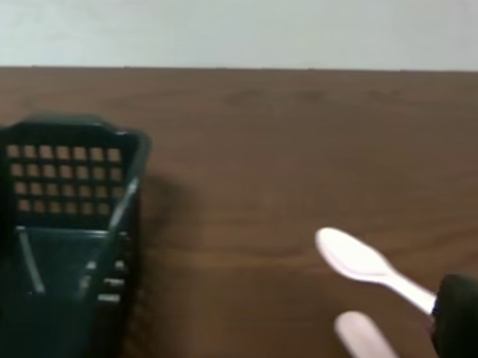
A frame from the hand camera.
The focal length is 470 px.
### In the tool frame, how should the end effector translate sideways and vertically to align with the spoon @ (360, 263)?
Right: 10.0 cm and down: 14.0 cm

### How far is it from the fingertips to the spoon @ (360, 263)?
Around 24.9 cm

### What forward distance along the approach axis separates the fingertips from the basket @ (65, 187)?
Around 21.7 cm

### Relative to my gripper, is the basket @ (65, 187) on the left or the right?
Left

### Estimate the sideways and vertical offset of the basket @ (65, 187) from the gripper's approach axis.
Left: 10.7 cm and down: 10.3 cm

